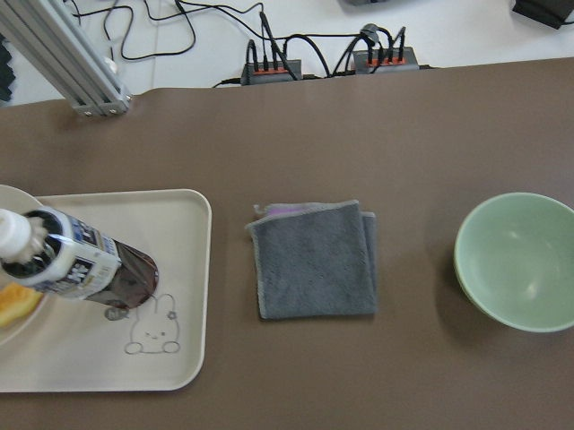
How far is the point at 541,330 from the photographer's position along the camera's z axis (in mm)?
386

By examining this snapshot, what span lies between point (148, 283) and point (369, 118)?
1.078 feet

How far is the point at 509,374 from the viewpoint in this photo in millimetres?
412

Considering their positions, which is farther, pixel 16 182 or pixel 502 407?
pixel 16 182

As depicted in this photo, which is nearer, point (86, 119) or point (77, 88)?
point (77, 88)

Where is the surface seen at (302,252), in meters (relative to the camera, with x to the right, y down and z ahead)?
(0.016, 0.043, 0.464)

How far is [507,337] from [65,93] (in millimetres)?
563

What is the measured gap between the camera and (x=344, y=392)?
16.56 inches

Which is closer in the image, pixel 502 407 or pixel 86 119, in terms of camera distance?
pixel 502 407

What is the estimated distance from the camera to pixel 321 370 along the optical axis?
1.408 ft

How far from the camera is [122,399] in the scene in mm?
438

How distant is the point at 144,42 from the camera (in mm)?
732

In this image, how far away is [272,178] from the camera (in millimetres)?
506

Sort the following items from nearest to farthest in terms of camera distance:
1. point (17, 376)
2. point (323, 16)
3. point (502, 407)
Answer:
1. point (502, 407)
2. point (17, 376)
3. point (323, 16)

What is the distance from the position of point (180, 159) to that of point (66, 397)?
0.296 metres

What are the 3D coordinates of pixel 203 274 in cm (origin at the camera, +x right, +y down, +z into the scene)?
(-9.7, 6.9, 47.3)

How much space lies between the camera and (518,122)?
0.498 metres

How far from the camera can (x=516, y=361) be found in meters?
0.415

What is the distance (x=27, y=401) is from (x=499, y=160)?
0.592 meters

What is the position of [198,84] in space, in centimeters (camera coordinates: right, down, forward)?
(-14.9, -21.5, 68.9)

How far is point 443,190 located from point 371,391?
0.235 m

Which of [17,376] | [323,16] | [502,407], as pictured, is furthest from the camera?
[323,16]

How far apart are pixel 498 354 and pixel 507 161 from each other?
21.8 centimetres
